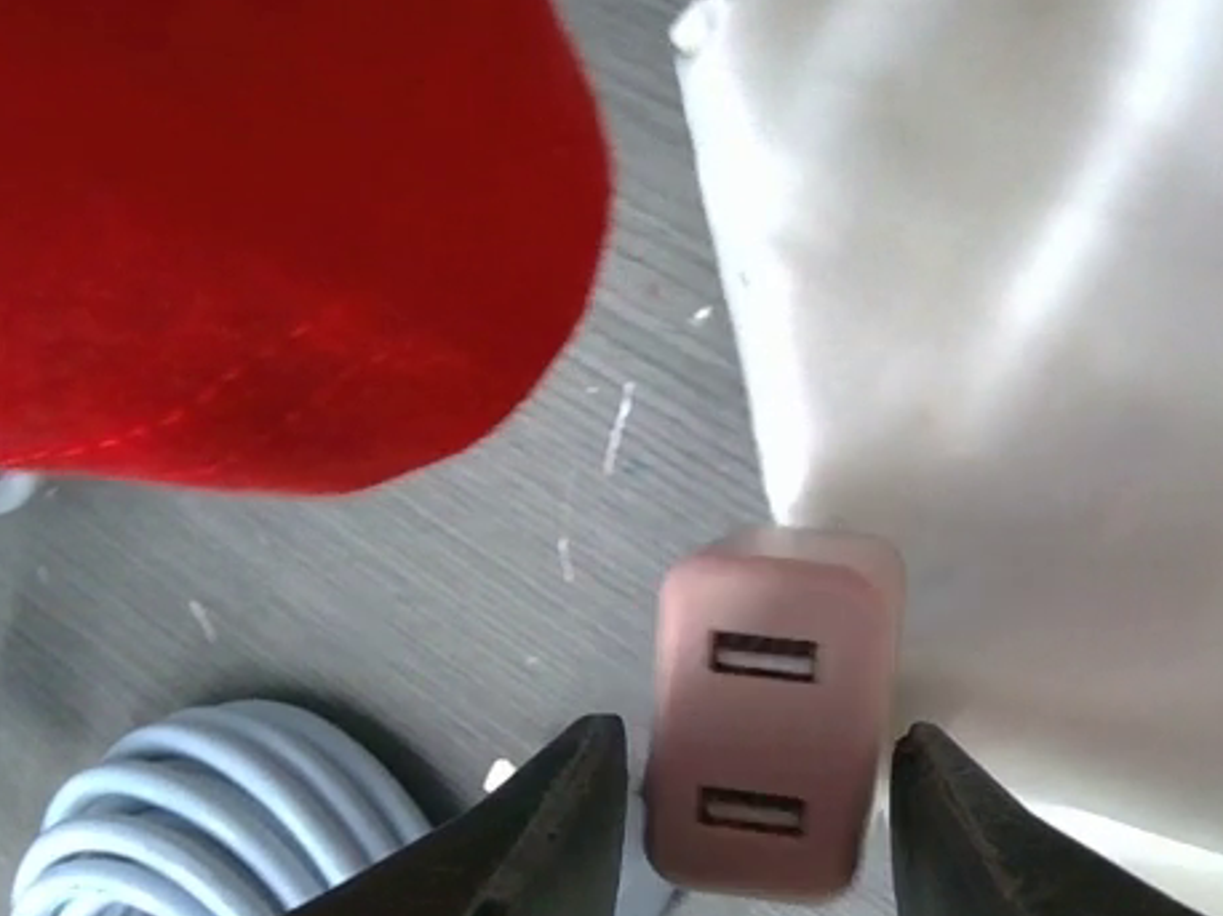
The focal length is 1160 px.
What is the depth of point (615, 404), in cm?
19.3
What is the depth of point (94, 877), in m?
0.216
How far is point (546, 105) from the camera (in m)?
0.074
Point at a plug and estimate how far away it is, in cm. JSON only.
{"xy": [783, 602], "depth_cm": 12.1}
